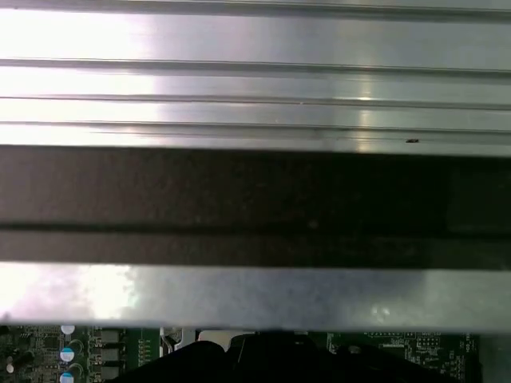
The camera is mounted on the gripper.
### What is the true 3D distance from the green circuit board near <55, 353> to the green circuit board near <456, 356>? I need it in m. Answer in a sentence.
The distance separating the green circuit board near <55, 353> and the green circuit board near <456, 356> is roughly 0.232 m.

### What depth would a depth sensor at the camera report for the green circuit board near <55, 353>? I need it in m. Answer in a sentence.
The distance between the lens and the green circuit board near <55, 353> is 0.180 m.

